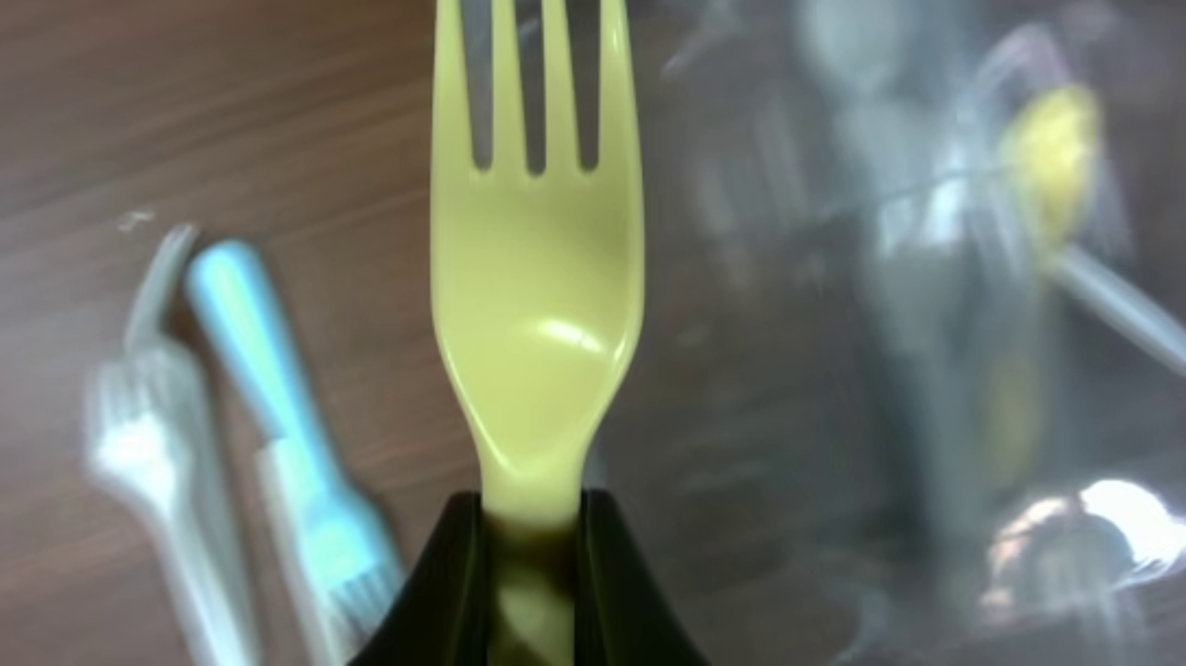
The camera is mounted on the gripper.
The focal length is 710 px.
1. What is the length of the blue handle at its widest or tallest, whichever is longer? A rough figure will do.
10 centimeters
